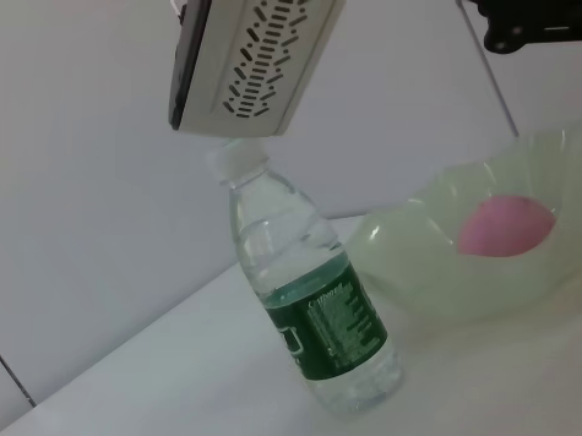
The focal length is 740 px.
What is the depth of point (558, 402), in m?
0.361
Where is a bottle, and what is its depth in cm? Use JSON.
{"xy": [293, 257], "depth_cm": 42.4}
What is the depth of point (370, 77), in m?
0.718
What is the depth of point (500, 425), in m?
0.367
